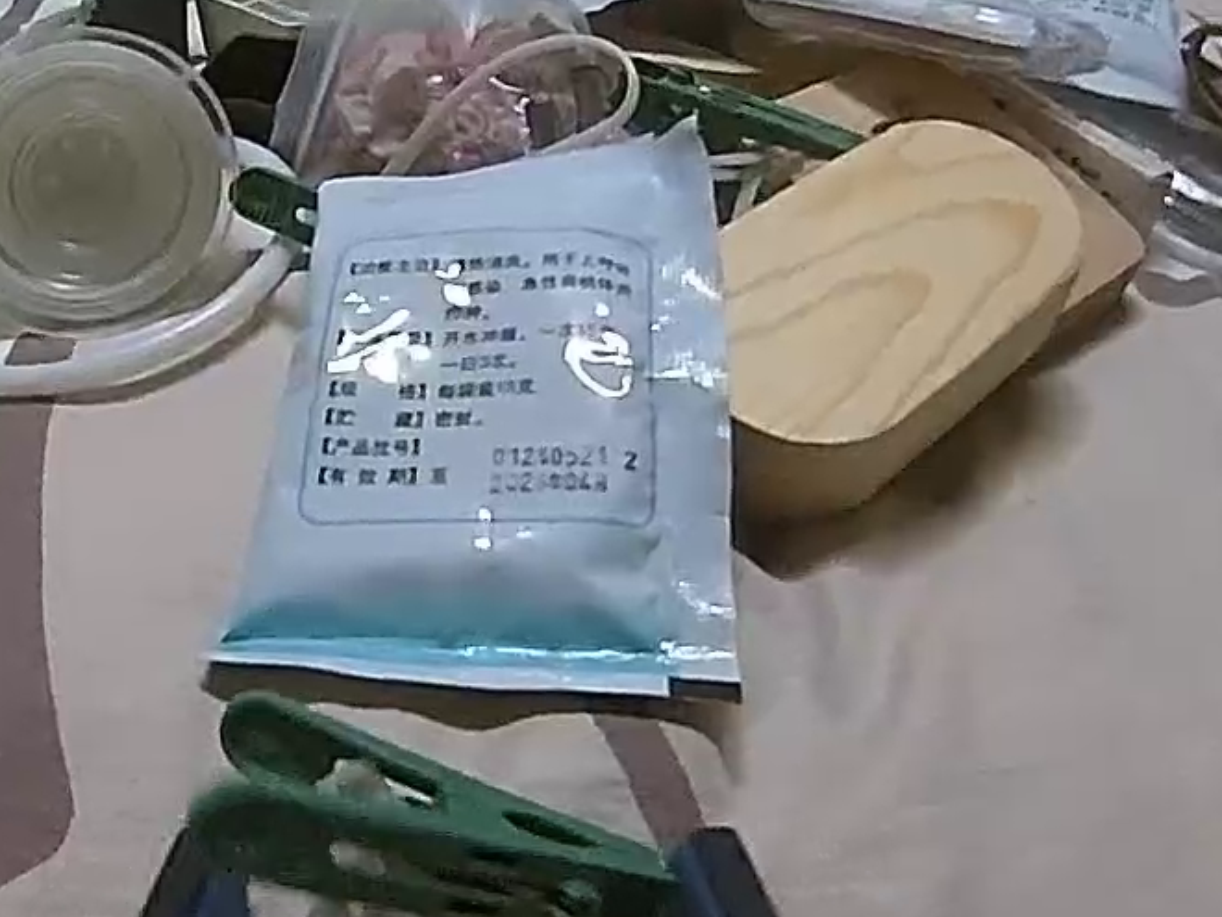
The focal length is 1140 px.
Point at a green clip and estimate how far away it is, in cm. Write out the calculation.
Position in the image: (441, 845)
Opposite edges: (415, 911), (464, 775)
Apparent size = √((464 - 415)² + (911 - 775)²) = 145 px
Actual size ≈ 1.5 cm
Distance = focal length · actual size / apparent size = 1140 · 1.5 / 145 = 11.8 cm
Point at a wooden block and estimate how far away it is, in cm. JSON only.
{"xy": [915, 269], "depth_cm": 16.4}
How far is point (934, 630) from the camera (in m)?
0.152
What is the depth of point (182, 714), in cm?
13.9
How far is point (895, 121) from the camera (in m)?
0.214
